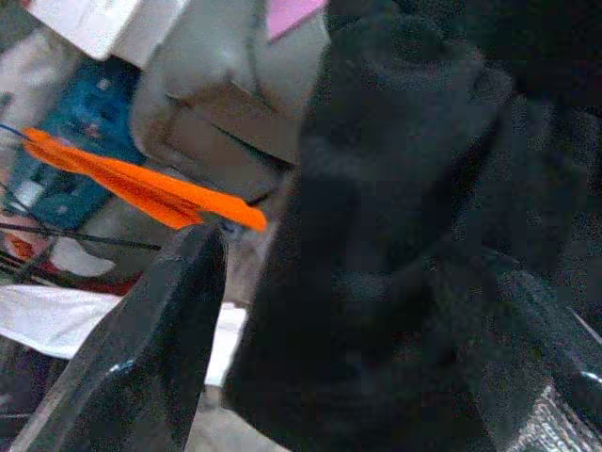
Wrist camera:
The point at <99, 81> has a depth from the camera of 103 cm.
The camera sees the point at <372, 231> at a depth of 10 cm.
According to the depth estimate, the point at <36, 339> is 62 cm from the camera.
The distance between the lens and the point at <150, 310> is 6 cm.
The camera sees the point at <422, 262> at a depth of 10 cm.
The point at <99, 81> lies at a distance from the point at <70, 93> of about 8 cm.
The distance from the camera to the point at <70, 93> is 101 cm.
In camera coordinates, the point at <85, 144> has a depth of 100 cm.
